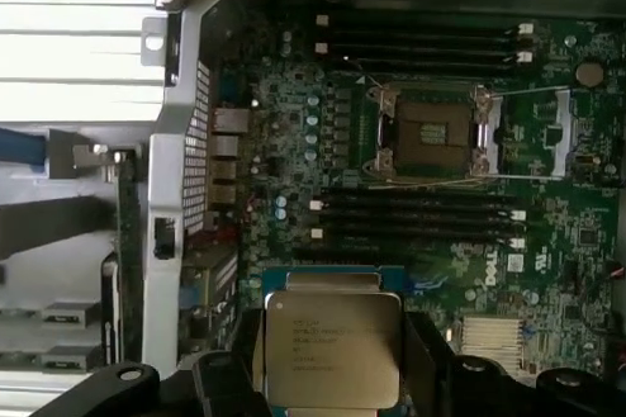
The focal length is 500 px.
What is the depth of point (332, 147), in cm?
38.1
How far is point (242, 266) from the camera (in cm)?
38.8
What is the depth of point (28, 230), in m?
0.305
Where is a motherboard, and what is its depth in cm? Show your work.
Pixel: (446, 147)
Edge pixels: (235, 189), (617, 201)
Apparent size = √((617 − 235)² + (201 − 189)²) = 382 px
Real size ≈ 29.2 cm
Distance = focal length × real size / apparent size = 500 × 29.2 / 382 = 38.2 cm
